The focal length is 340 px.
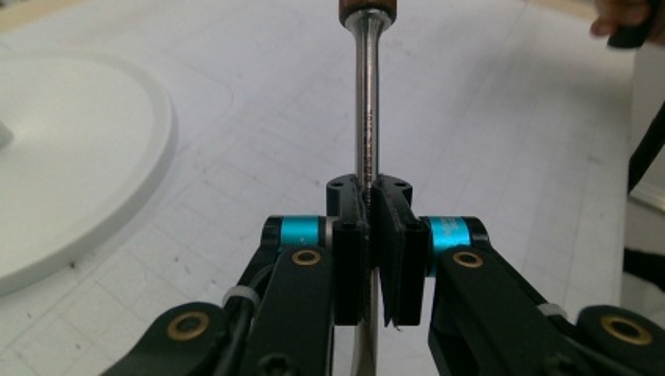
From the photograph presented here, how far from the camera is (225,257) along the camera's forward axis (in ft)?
0.617

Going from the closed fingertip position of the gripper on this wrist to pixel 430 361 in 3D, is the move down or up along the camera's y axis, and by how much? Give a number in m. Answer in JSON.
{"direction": "down", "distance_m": 0.076}

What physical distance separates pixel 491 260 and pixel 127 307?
0.174 meters

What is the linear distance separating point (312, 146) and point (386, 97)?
83 millimetres

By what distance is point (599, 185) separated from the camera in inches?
9.40

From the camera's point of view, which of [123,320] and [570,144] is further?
[570,144]

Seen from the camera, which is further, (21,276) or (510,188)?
(510,188)

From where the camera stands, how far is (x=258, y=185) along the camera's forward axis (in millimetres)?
218

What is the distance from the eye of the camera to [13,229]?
0.583ft

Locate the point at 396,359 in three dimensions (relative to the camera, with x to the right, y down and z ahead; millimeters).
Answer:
(30, 82, 162)

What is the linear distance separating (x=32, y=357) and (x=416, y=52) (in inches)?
13.59

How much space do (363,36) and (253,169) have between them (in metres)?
0.146

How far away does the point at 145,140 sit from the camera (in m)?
0.222

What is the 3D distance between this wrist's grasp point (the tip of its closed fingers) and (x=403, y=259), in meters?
0.040

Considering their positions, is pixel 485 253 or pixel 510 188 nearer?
pixel 485 253

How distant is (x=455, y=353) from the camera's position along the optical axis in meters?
0.069

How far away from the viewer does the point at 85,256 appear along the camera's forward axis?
18.3 cm

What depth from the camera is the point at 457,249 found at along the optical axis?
0.071 metres

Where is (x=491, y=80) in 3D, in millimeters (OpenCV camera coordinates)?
(143, -97, 306)

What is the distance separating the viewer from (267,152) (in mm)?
236

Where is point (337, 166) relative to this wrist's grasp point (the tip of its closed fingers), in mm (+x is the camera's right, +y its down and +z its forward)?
(-6, -22, 119)

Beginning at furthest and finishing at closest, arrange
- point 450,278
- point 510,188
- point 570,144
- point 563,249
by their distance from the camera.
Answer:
point 570,144 → point 510,188 → point 563,249 → point 450,278

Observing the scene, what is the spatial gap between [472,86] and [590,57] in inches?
6.00

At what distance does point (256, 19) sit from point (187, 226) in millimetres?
241

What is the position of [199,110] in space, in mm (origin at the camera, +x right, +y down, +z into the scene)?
(-101, -59, 257)

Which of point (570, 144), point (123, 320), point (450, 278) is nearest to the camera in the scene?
point (450, 278)

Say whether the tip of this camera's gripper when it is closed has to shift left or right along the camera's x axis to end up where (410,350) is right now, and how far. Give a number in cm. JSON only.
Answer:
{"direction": "right", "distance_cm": 2.8}
